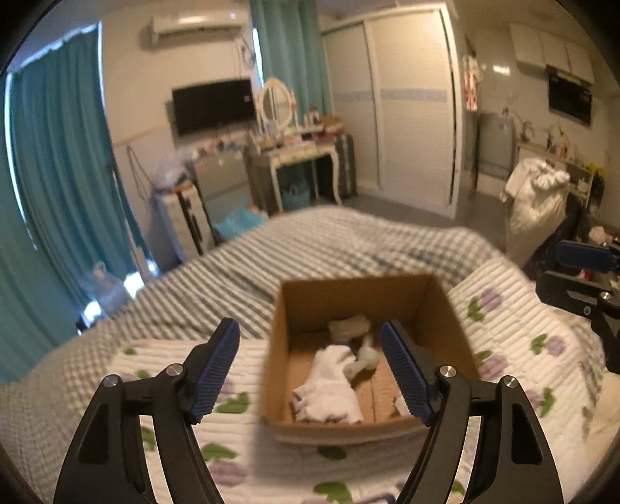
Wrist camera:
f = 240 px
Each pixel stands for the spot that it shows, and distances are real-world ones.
spatial distance pixel (484,215) to pixel (484,167) - 87 cm
Distance (pixel (426,163), pixel (229,142)) - 175 cm
deeper of pixel (426,163) and pixel (387,194) - pixel (387,194)
depth excess of pixel (484,167) over pixel (457,125) - 77 cm
pixel (484,215) distance from lens - 191 cm
